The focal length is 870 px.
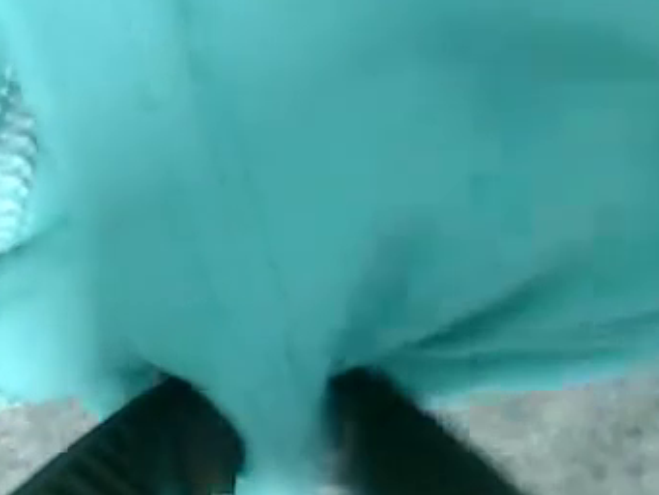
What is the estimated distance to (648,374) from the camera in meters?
0.131

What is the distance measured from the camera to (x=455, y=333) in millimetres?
119

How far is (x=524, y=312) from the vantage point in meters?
0.117

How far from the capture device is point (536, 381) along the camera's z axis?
0.424 ft

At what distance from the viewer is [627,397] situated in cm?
13.2

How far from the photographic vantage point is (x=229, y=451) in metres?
0.119

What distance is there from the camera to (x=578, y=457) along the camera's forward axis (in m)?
0.136

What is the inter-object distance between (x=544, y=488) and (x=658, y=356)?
0.027 metres

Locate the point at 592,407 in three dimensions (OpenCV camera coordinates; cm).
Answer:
(3.9, 2.4, 13.3)

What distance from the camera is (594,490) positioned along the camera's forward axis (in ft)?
0.452

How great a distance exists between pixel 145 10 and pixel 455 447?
0.064m

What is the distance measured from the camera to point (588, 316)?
4.61 inches

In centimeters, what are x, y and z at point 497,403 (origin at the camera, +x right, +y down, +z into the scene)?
(2.5, 2.3, 13.0)

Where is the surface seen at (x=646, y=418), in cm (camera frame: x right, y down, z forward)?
(4.7, 2.6, 13.4)
